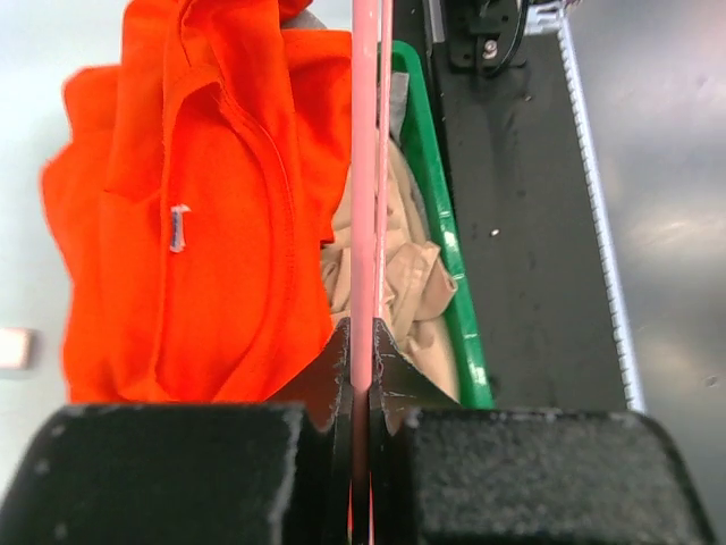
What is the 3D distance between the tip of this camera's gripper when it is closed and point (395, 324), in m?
0.15

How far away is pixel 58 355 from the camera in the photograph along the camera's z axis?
329 millimetres

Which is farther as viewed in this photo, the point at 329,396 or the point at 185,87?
the point at 185,87

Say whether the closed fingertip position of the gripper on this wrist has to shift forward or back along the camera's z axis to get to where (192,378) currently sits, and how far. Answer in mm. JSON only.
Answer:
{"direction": "forward", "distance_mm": 83}

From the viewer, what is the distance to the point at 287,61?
27.6 cm

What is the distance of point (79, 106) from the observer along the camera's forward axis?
0.31 m

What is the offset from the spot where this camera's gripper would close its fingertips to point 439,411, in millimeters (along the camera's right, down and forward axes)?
(8, -7, -115)

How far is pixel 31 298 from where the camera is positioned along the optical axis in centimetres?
33.8

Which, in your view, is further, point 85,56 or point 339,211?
point 85,56

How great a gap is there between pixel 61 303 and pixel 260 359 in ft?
0.65

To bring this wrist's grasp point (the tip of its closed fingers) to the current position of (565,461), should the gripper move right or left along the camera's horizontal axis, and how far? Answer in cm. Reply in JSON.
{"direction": "right", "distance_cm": 1.6}

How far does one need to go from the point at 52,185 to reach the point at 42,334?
0.378ft

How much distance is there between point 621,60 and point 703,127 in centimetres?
9.5

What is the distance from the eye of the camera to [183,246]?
0.24 meters

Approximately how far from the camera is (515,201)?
369mm

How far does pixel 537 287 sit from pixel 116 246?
298 millimetres

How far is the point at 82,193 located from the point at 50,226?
0.05 metres

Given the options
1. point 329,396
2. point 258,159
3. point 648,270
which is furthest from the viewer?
point 648,270

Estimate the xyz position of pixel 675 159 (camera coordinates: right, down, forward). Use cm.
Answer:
(27.0, -10.2, 38.4)

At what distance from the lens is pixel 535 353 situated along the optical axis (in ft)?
1.12

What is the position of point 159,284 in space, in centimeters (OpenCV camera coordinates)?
(-11.5, 0.5, 24.4)

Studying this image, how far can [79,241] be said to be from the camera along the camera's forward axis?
0.27 m

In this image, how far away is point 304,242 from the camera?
265 millimetres

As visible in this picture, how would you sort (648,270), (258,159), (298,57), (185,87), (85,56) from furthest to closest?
(85,56)
(648,270)
(298,57)
(258,159)
(185,87)

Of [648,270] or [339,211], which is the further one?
[648,270]

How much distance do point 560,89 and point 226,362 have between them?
14.36 inches

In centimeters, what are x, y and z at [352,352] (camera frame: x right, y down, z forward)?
(-0.3, 1.7, 10.0)
